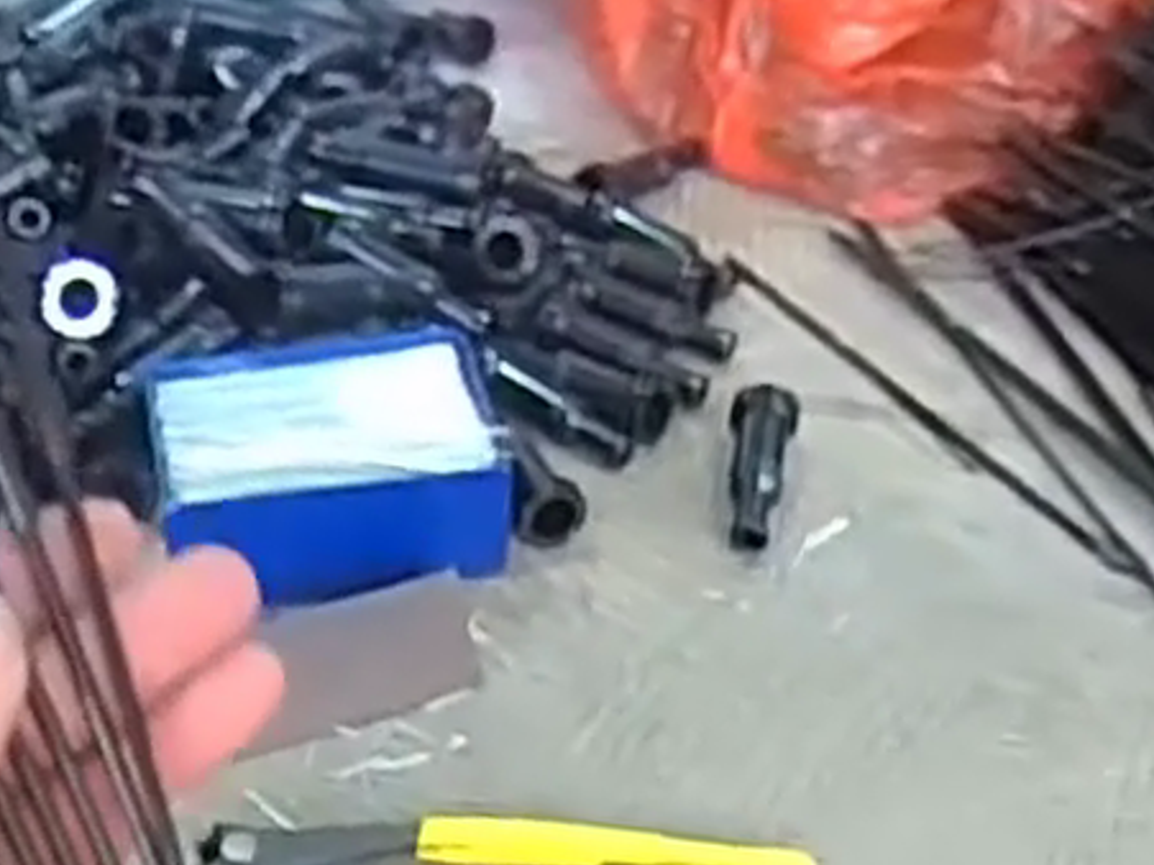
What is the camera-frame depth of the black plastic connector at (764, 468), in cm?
61.3
